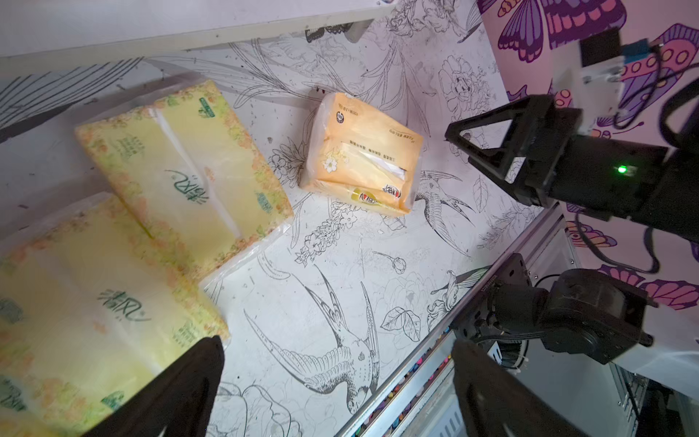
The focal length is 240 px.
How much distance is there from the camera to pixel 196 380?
0.078m

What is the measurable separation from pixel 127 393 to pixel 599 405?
0.813 m

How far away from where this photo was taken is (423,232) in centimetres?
33.6

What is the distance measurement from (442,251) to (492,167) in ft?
0.493

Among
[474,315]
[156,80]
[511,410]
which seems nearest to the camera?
[511,410]

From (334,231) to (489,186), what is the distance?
0.996ft

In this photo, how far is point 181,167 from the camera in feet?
0.584

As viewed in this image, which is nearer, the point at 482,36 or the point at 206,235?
the point at 206,235

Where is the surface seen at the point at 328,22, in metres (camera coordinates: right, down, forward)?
(-0.009, -0.169, 0.230)

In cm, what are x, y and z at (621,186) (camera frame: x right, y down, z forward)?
(22.2, -2.0, 19.2)

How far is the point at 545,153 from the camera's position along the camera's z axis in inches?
8.21

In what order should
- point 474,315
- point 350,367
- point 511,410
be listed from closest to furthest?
point 511,410
point 350,367
point 474,315

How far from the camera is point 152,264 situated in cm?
16.8

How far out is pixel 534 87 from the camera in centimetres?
47.6

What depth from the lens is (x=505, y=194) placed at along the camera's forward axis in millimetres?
436

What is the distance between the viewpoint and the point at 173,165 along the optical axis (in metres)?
0.176

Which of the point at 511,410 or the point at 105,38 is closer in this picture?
the point at 511,410

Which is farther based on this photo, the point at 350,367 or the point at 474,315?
the point at 474,315

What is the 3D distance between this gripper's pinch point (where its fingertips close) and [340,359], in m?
0.192

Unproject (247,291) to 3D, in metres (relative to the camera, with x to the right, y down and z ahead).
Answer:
(-0.084, 0.067, 0.227)

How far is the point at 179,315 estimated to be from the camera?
17.2 centimetres

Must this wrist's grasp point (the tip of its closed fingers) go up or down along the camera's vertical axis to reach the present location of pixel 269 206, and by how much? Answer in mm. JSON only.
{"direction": "up", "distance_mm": 56}

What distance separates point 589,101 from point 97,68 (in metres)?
0.421

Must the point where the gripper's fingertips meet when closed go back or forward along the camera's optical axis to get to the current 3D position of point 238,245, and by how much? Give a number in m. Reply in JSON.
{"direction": "forward", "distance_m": 0.096}

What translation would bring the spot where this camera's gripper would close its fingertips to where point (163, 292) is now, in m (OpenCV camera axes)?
(-0.121, 0.001, 0.075)

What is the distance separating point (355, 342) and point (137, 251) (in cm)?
21.8

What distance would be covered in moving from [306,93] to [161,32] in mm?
143
